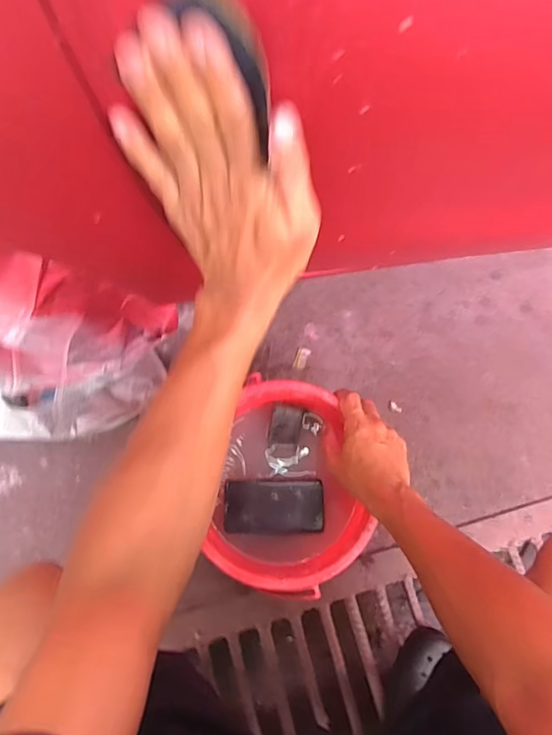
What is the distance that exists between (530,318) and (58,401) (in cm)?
85.0

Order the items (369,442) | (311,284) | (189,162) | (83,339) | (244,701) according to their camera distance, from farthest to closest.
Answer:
(311,284) → (244,701) → (83,339) → (369,442) → (189,162)

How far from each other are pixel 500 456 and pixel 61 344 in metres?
0.720

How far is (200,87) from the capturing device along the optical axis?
0.259 m

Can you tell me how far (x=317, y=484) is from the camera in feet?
2.050

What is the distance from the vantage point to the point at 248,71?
257 millimetres

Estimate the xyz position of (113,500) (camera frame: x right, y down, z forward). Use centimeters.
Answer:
(-10.7, 8.8, 30.8)

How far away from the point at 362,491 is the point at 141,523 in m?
0.299

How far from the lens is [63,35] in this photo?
23.8cm

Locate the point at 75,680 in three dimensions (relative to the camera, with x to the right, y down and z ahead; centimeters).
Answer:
(-10.5, 16.4, 24.5)

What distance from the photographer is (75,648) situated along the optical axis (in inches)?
9.97

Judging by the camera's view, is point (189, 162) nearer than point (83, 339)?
Yes

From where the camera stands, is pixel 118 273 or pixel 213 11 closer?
pixel 213 11

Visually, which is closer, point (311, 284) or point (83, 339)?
point (83, 339)

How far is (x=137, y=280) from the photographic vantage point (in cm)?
58.5

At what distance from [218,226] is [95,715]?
0.291 m

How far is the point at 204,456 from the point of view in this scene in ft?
1.086

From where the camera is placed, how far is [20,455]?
0.789 m

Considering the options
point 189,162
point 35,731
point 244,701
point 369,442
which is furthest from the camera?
point 244,701

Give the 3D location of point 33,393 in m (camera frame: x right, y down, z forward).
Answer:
(-0.360, 0.039, 0.695)

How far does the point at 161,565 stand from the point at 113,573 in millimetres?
33

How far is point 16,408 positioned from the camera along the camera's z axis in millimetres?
691

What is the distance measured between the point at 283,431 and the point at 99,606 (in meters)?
0.390
